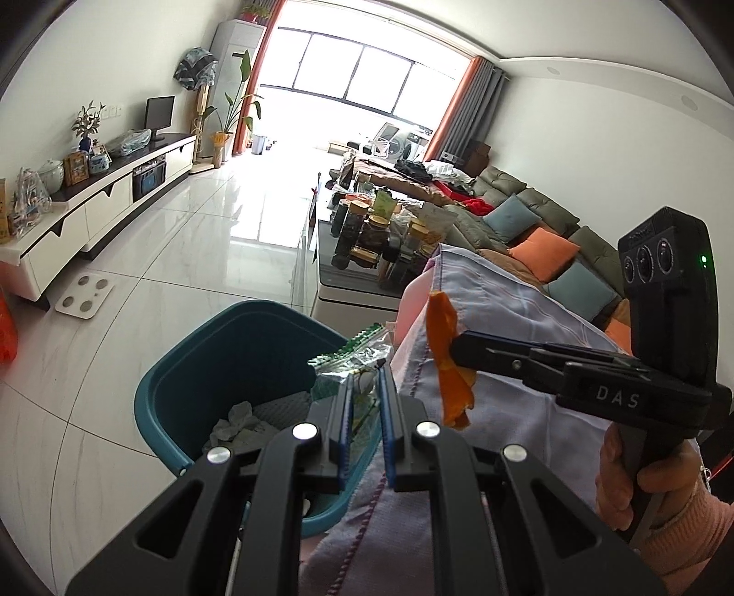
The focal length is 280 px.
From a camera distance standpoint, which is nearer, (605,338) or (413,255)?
(605,338)

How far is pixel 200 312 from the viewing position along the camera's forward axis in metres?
1.054

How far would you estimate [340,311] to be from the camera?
2.877ft

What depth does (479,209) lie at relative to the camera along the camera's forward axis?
2298 mm

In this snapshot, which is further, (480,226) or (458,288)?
(480,226)

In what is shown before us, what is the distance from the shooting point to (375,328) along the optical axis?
152 millimetres

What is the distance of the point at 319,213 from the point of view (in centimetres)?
124.4

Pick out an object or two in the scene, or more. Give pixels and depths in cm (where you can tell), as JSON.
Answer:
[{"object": "crinkled clear-and-green plastic wrapper", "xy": [351, 362]}, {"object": "teal plastic bin", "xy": [193, 367], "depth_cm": 22.5}]

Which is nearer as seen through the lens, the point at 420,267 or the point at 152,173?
the point at 420,267

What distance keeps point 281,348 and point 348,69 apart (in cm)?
497.5

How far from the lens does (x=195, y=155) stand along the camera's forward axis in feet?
7.128

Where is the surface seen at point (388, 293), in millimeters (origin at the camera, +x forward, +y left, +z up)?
(902, -64, 37)

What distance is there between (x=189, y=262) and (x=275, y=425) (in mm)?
1303

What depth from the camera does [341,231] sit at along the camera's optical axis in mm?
1067

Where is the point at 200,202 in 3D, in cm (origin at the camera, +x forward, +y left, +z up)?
(176.5, 126.6, 77.0)

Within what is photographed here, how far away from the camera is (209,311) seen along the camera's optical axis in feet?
3.559

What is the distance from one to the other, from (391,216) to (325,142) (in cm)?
363.7

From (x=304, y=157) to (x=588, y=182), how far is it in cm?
358.9
